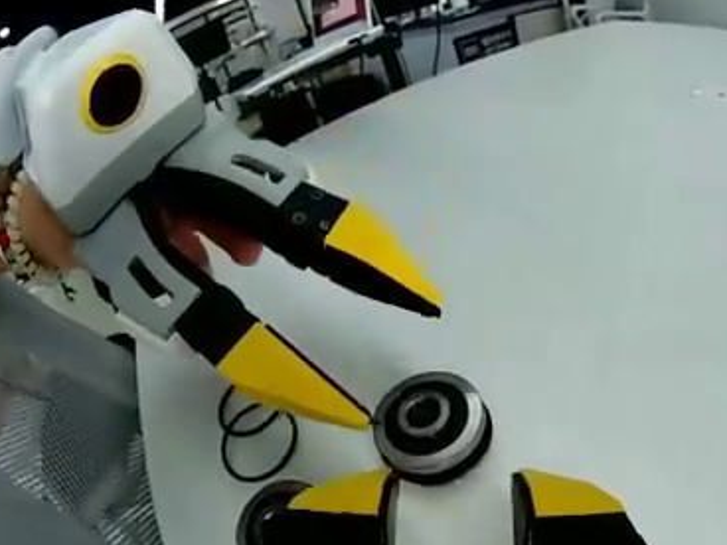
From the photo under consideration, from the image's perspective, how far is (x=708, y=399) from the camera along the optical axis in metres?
0.11

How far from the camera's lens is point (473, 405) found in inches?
5.43

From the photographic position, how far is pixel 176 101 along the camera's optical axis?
14.0 centimetres

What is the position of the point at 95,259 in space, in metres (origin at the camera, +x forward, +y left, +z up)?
(0.135, 0.102, 0.004)

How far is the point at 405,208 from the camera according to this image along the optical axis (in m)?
0.31

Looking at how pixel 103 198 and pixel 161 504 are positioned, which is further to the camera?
pixel 161 504

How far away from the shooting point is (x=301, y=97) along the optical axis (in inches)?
124.11

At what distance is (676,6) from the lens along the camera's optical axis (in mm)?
1243

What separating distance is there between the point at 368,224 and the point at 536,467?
10.5cm

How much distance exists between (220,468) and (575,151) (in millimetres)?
326

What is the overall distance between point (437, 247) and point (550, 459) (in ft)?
0.50

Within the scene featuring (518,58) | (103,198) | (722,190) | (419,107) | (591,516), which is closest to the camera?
(591,516)

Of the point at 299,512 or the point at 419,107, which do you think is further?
the point at 419,107

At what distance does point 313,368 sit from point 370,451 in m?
0.06

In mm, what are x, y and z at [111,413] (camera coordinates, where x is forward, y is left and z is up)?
(249, 185, -97)

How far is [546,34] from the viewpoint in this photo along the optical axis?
1.89 m

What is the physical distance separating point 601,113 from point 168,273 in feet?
1.28

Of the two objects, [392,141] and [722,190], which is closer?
[722,190]

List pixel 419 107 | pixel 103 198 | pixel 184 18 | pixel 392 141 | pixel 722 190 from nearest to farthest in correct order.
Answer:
pixel 103 198
pixel 722 190
pixel 392 141
pixel 419 107
pixel 184 18

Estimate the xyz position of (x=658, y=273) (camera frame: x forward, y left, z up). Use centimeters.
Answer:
(16.8, -14.3, -0.1)

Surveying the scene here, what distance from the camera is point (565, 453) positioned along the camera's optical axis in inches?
4.96

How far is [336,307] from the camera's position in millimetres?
244

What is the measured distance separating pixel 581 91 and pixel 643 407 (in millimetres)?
412
